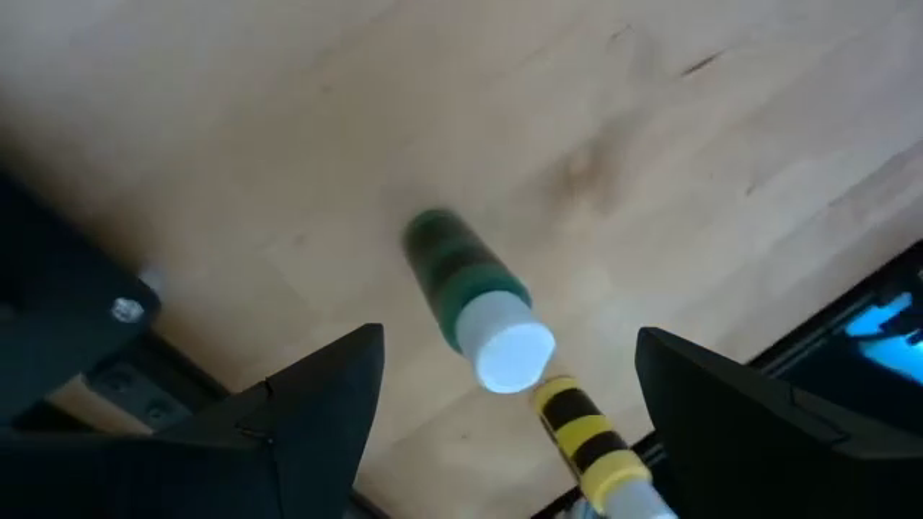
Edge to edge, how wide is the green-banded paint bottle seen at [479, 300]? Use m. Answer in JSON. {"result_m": 0.030}
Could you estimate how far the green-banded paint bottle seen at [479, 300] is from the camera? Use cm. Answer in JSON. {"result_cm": 15.4}
